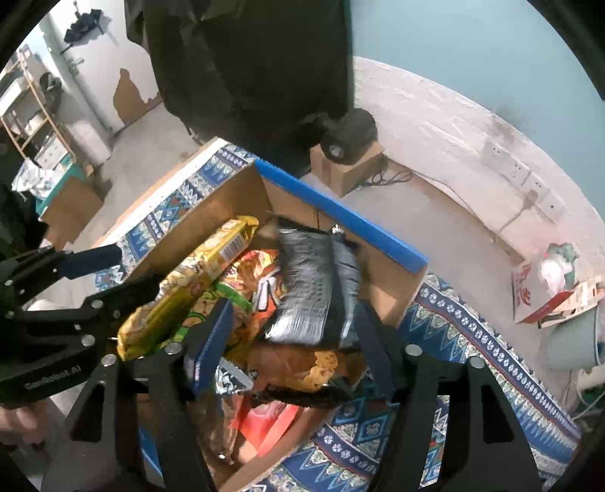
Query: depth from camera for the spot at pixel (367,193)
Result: Approximately 81.2 cm.
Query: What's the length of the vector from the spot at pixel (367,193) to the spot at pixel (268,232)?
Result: Approximately 58.7 cm.
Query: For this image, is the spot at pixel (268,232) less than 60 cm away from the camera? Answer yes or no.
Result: Yes.
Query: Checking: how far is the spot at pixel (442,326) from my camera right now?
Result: Approximately 22.0 cm.
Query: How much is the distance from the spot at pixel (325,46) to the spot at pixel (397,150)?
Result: Approximately 46.9 cm.
